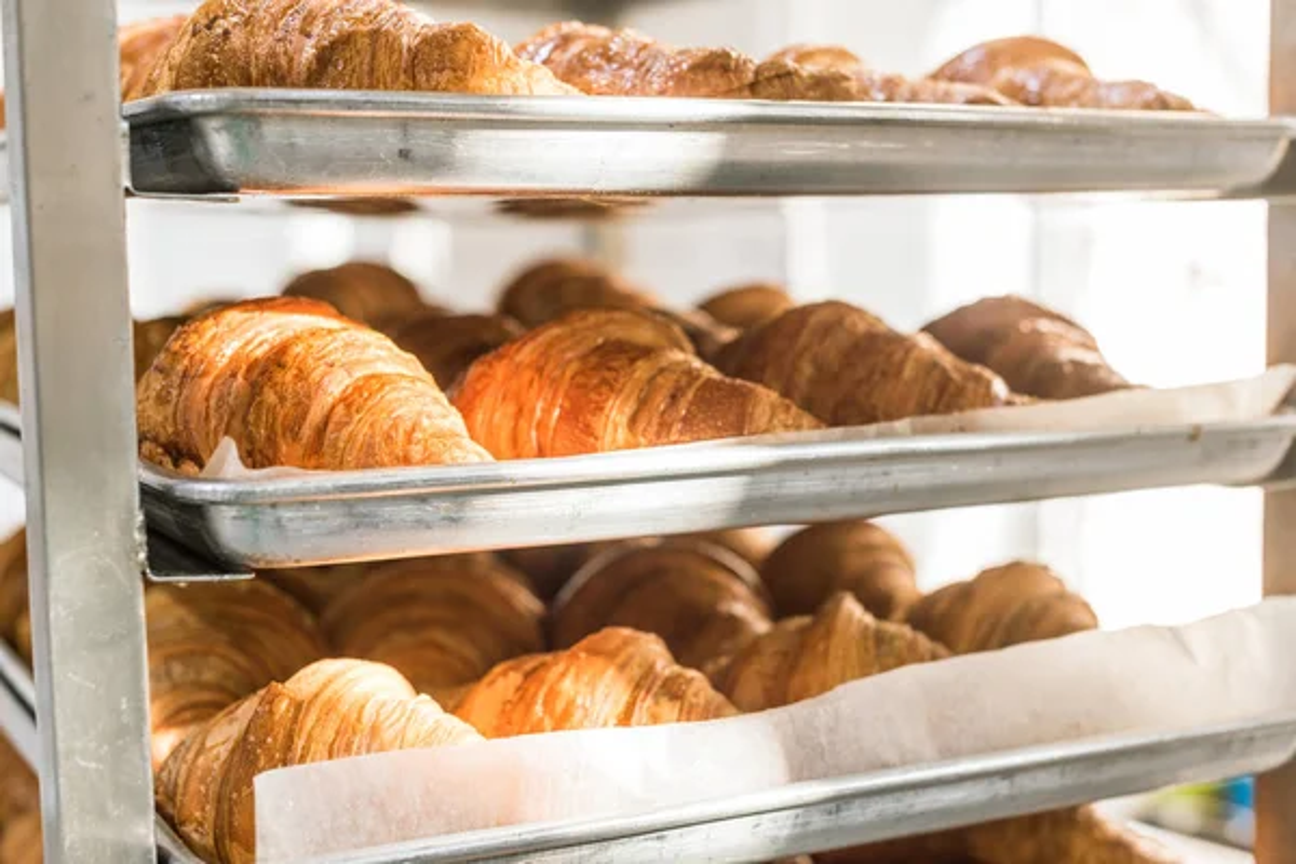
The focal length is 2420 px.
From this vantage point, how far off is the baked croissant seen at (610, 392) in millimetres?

846 mm

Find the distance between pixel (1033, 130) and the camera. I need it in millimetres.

810 mm

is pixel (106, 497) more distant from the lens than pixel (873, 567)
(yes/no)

no

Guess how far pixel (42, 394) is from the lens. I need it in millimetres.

701 mm

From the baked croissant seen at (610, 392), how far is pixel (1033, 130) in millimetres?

171 mm

